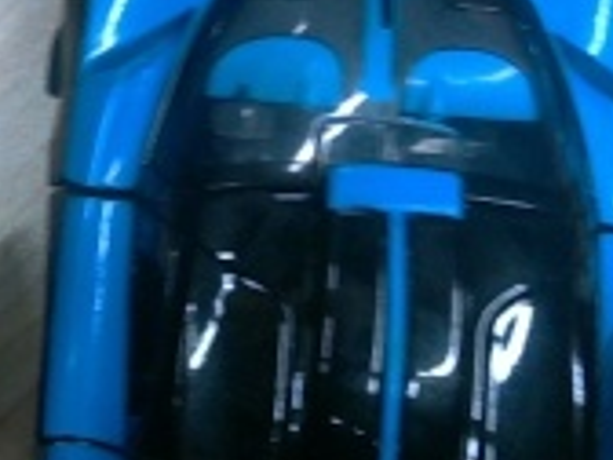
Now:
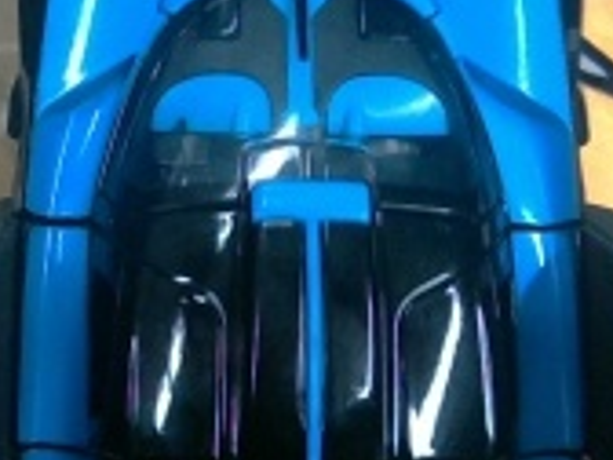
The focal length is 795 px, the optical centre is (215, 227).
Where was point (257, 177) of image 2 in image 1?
moved
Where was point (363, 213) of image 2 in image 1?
moved
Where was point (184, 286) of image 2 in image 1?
moved
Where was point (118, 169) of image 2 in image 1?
moved
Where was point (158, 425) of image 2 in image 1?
moved
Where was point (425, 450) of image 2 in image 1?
moved
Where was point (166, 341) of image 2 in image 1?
moved
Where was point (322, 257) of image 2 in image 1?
moved
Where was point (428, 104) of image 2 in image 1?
moved
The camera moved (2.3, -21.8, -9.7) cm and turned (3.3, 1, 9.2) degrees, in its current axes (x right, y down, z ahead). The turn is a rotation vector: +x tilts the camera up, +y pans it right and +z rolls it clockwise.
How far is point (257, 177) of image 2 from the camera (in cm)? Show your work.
Same point in image 1: it moved, so can't triangulate
Depth ≈ 8.6 cm
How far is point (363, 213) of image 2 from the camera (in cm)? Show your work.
Same point in image 1: it moved, so can't triangulate
Depth ≈ 8.5 cm
